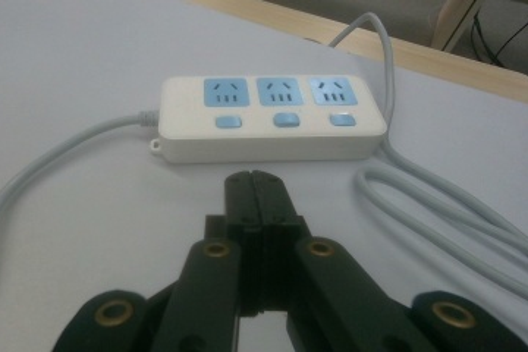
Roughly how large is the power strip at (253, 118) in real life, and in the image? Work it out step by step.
True span ~ 16.4 cm
Edges: (160, 120), (383, 117)
Span in the image = sqrt((383 - 160)**2 + (120 - 117)**2) = 223 px
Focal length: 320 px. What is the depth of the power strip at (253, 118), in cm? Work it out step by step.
Distance = focal length * true span / span in the image = 320 * 16.4 / 223 = 23.5 cm
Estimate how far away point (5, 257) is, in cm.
19.6
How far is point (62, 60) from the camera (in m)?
0.32
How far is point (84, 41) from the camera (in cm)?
33.9
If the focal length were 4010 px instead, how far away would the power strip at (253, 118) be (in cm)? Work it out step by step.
Distance = focal length * true span / span in the image = 4010 * 16.4 / 223 = 294.9 cm
